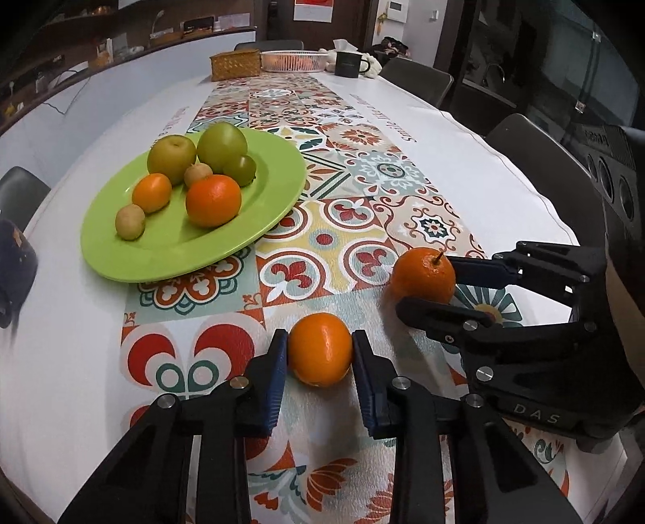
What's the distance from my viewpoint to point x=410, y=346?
about 5.3 inches
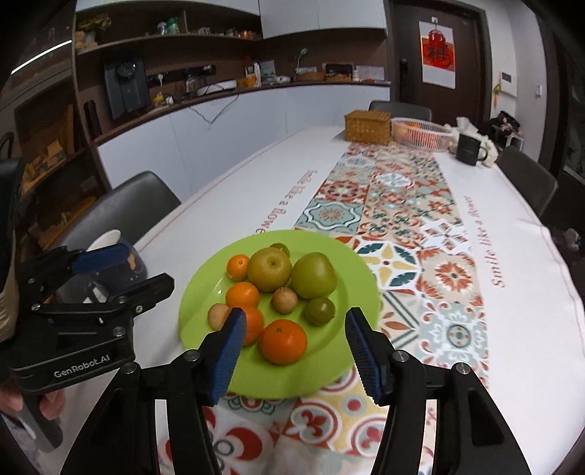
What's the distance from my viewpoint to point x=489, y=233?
about 11.7 inches
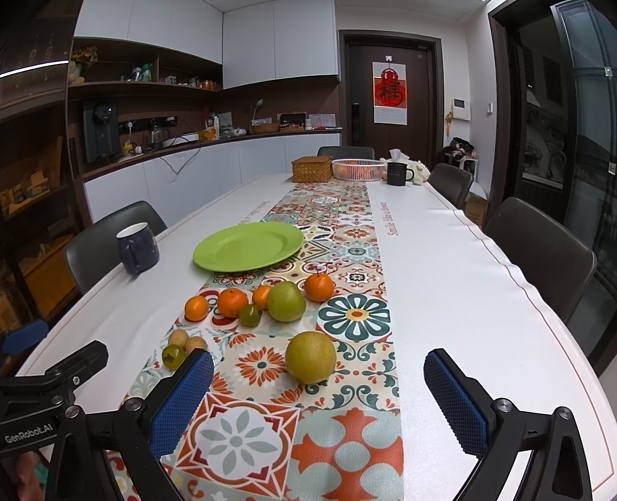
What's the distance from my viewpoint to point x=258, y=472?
about 5.6 inches
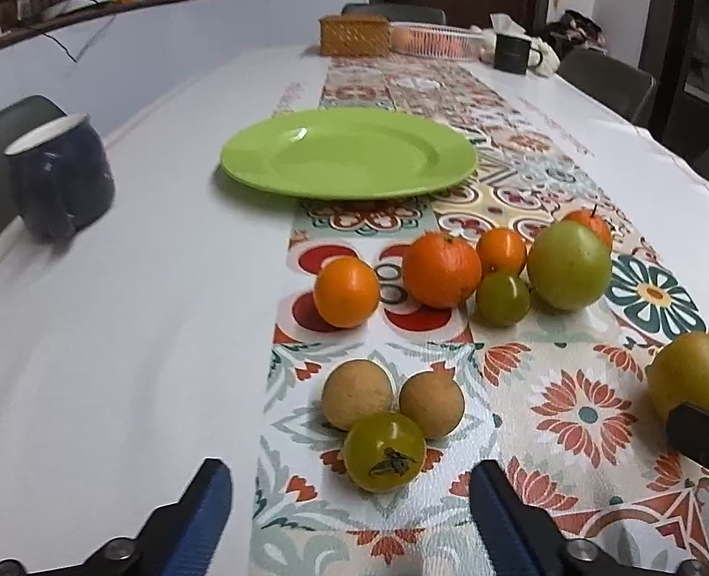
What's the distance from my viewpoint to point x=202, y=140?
about 17.2 inches
